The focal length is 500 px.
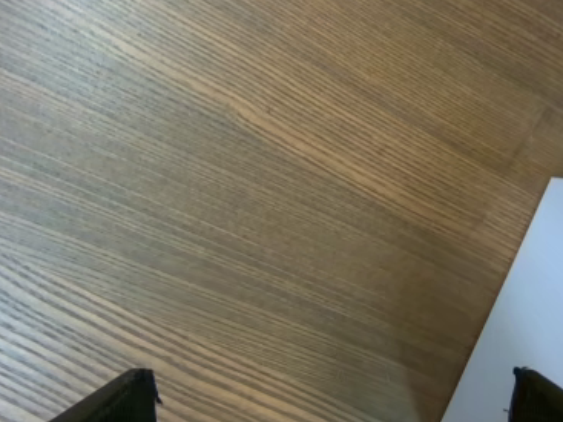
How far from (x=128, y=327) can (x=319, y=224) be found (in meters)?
0.122

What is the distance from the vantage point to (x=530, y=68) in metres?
0.283

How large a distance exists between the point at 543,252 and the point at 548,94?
0.316ft

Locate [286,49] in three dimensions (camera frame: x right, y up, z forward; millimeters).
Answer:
(3, 88, 275)

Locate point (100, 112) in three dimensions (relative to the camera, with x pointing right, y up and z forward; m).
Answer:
(-0.094, 0.052, 0.275)

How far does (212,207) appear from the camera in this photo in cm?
28.3

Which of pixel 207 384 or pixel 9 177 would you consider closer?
pixel 9 177

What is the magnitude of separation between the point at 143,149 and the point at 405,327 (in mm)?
184

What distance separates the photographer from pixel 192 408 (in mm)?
298

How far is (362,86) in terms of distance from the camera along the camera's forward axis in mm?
280

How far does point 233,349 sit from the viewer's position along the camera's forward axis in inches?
11.60

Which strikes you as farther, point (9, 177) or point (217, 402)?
point (217, 402)

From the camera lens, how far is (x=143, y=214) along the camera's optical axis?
282mm

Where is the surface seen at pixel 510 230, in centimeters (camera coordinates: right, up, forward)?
(14.2, -1.2, 29.5)

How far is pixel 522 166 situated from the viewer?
29.0 cm

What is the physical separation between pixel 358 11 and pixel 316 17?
0.077 ft

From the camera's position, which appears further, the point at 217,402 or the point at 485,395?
the point at 217,402

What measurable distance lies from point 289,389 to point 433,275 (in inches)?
4.37

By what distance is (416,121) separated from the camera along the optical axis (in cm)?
28.4

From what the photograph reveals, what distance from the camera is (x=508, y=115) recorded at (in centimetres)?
28.6

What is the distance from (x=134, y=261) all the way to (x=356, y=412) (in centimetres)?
16.1
